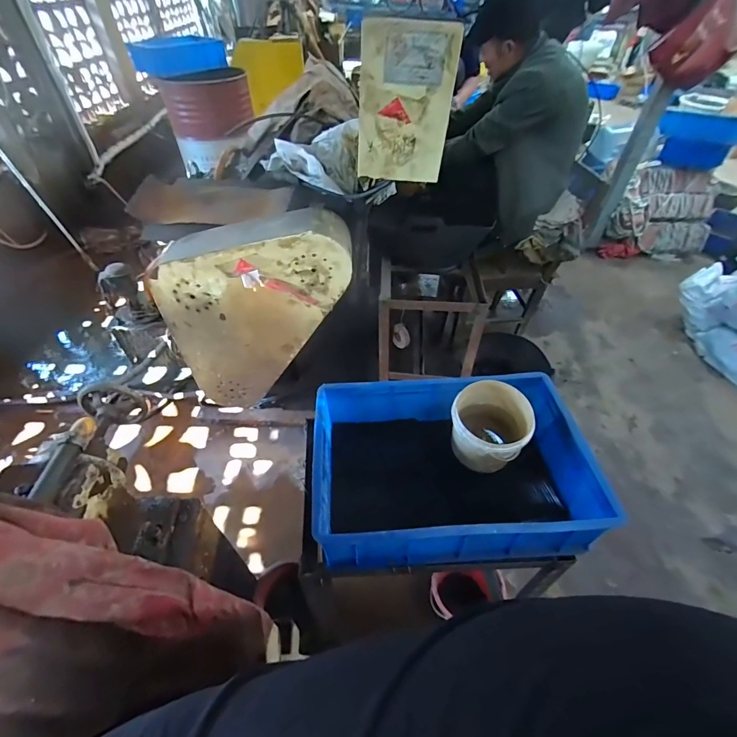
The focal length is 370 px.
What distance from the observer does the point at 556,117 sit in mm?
1275

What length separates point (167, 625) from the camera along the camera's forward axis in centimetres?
43.9

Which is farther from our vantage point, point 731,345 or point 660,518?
point 731,345

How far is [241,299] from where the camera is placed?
3.708 feet

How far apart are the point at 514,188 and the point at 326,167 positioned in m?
0.760

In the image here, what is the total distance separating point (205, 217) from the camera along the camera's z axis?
124.9 centimetres

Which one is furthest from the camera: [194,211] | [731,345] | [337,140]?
[731,345]

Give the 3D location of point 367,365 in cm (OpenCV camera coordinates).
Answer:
(-0.3, -1.3, 145.1)

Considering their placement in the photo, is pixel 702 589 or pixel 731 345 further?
pixel 731 345

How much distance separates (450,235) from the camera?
1.333 metres

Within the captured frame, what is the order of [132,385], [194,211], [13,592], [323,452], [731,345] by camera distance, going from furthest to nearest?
[731,345] → [132,385] → [194,211] → [323,452] → [13,592]

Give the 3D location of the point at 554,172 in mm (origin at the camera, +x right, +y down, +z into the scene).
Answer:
(698, -736, 1409)

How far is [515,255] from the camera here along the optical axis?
164.4 centimetres

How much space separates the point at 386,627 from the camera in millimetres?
1192

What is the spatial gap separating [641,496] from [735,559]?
0.343m

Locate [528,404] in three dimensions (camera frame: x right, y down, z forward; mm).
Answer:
(325, 74, 760)

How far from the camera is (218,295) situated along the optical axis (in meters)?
1.130

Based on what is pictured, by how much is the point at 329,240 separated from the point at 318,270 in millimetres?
105

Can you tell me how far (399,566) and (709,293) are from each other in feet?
8.227

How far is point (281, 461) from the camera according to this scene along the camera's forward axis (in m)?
1.602

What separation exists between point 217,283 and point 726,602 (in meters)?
1.946

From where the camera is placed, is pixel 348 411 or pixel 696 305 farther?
pixel 696 305

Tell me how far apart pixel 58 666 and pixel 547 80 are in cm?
176.4
